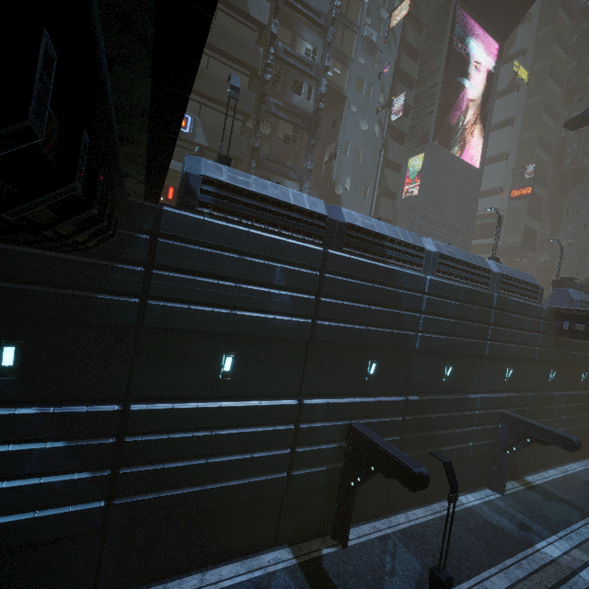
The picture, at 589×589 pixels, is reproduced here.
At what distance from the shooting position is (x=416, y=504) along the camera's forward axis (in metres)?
15.5

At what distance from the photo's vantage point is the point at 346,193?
27.0m

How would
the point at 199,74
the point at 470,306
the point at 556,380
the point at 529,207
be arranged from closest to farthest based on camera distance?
the point at 470,306
the point at 199,74
the point at 556,380
the point at 529,207

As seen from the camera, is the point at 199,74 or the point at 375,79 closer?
the point at 199,74

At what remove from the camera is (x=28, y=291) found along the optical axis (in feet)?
24.3

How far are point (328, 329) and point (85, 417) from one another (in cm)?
826

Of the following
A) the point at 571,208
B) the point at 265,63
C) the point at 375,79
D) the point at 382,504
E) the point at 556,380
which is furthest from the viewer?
the point at 571,208

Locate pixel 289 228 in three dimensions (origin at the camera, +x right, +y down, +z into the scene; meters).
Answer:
(-0.19, -2.52, 11.27)

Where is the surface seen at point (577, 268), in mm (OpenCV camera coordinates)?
(53362, -4946, 55531)

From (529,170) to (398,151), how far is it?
33.8 meters

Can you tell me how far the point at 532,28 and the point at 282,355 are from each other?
75.1 metres

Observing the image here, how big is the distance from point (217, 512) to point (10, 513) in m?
5.77

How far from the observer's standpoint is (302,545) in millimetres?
11945

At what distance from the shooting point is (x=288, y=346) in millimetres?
11242

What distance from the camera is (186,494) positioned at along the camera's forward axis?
965cm

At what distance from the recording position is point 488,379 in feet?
58.3

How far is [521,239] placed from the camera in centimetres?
4888

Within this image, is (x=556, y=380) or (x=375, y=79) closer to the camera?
(x=556, y=380)

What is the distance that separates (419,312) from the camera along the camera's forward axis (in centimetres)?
1450

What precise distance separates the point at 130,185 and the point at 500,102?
67906 millimetres

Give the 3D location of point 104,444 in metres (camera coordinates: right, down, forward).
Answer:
(-5.45, 4.29, 8.45)

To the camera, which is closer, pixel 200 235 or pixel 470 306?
pixel 200 235

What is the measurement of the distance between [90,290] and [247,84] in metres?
18.0
